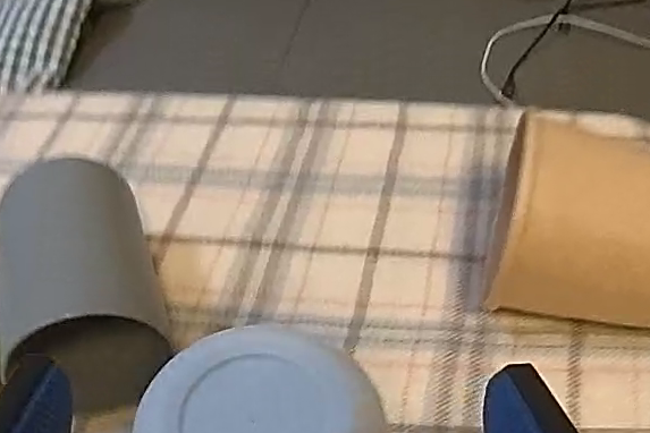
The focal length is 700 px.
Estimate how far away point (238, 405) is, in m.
0.172
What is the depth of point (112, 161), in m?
0.401
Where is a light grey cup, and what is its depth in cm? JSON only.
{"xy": [82, 300], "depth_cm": 24.5}
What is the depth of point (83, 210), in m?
0.282
